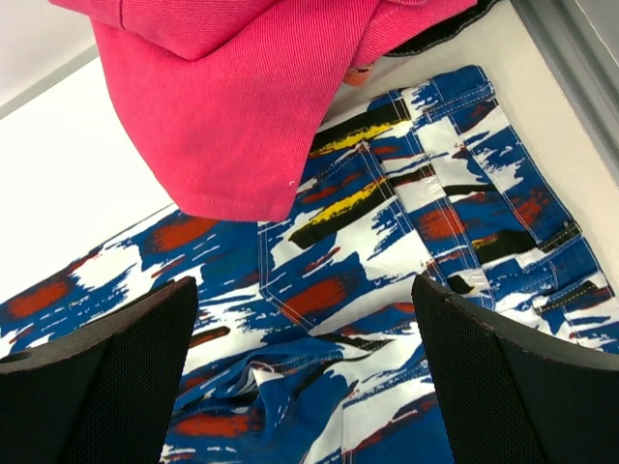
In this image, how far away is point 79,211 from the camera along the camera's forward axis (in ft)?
1.473

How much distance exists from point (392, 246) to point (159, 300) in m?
0.257

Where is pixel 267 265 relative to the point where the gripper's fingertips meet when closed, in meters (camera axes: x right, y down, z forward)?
(-0.038, 0.011, 0.224)

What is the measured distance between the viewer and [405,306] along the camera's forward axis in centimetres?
33.4

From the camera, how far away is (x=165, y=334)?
0.380 feet

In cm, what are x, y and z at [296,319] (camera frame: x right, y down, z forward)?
(-1.1, 8.3, 36.1)

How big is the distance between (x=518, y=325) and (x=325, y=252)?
266mm

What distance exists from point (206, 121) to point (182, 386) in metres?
0.277

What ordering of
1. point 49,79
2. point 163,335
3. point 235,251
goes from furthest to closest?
1. point 49,79
2. point 235,251
3. point 163,335

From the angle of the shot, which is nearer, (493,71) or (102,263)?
(493,71)

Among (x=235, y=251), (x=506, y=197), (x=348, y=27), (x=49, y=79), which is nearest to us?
(x=348, y=27)

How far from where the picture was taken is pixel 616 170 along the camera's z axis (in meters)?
0.318

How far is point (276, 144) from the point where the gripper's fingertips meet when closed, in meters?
0.133

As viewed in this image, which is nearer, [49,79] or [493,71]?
[493,71]

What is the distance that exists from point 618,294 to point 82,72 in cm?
61.0

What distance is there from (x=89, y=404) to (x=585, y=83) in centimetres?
42.0

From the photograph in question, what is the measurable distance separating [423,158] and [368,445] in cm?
26.3

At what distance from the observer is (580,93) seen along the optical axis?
33.0 cm

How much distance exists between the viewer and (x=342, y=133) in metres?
0.361

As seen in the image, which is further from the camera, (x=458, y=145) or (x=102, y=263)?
(x=102, y=263)

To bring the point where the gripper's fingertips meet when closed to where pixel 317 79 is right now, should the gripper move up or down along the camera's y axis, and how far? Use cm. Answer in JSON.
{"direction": "up", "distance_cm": 10.6}

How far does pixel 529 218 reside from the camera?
1.031 ft

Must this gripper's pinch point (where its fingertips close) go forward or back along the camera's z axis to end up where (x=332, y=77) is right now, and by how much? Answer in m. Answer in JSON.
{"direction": "forward", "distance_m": 0.059}

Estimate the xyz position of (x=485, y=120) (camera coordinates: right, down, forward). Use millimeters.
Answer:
(157, -100, 333)

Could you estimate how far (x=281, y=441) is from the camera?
34.8 centimetres

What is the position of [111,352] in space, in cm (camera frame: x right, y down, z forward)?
(-4.4, 2.7, 8.4)

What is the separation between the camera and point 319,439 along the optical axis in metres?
0.343
